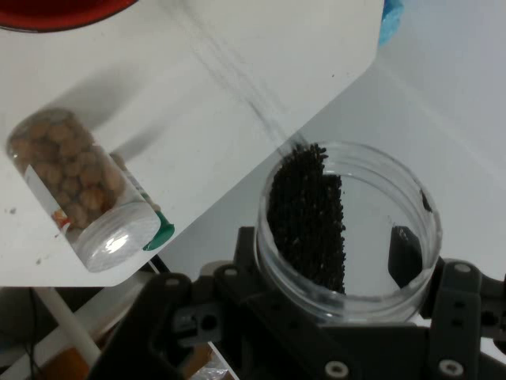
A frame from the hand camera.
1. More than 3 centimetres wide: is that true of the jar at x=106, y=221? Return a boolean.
true
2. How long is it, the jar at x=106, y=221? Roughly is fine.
roughly 13 centimetres
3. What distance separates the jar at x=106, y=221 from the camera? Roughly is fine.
roughly 35 centimetres
